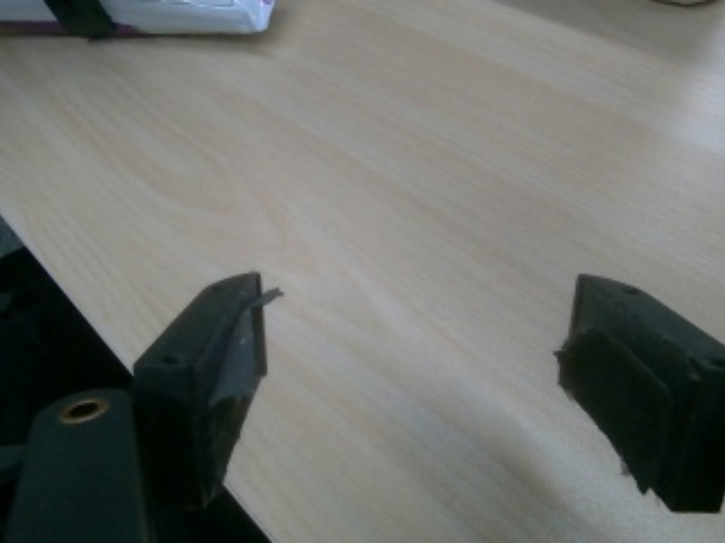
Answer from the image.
### How far away from the viewer does the bare wooden table at <481, 179> sit in centimeters?
17.9

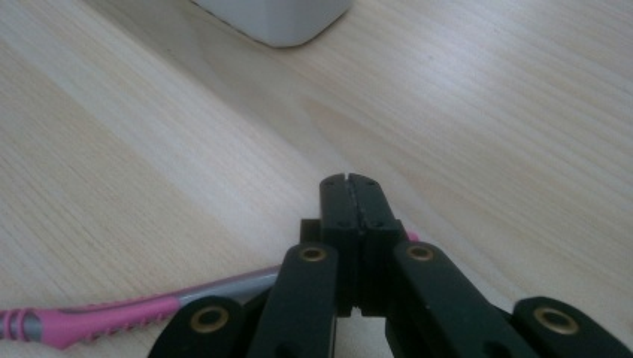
### How far away from the viewer does the toothbrush at <112, 316> sit in centimeters?
10.0

